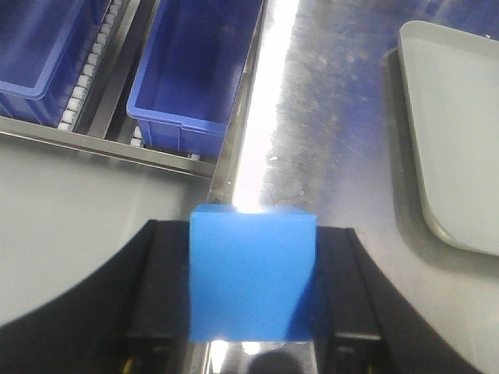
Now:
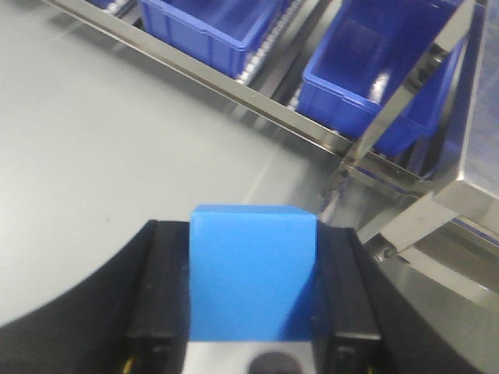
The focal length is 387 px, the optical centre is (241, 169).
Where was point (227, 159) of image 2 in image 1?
[81, 216]
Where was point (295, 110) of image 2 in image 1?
[142, 143]
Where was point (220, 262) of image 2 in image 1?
moved
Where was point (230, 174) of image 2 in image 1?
[88, 233]
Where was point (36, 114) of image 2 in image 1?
out of view
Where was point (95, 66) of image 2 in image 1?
out of view
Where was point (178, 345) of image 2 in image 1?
on the gripper
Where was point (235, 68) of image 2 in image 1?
[48, 116]
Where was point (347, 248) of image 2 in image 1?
on the gripper
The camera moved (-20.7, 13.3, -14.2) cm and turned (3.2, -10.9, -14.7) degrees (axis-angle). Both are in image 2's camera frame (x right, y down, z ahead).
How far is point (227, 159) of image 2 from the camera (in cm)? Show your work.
Same point in image 1: (81, 216)
Lens distortion: small
With the camera's turn undone = (81, 216) rotated by (-3.2, 10.9, 14.7) degrees = (152, 204)
Parallax in x = 152 - 227 = -75 px
Pixels from centre = 152 - 241 = -89 px
Depth = (focal length × move right - pixels from centre × move ahead) / parallax = (387 × (-20.7) - (-89) × (-14.2)) / (-75) = (-8010.9 - 1263.8) / (-75) = -9274.7 / (-75) = 123.7 cm
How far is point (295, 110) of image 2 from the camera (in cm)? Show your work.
Same point in image 1: (142, 143)
Lens distortion: small
With the camera's turn undone = (142, 143) rotated by (-3.2, 10.9, 14.7) degrees = (224, 151)
Parallax in x = 224 - 295 = -71 px
Pixels from centre = 224 - 241 = -17 px
Depth = (focal length × move right - pixels from centre × move ahead) / parallax = (387 × (-20.7) - (-17) × (-14.2)) / (-71) = (-8010.9 - 241.4) / (-71) = -8252.3 / (-71) = 116.2 cm
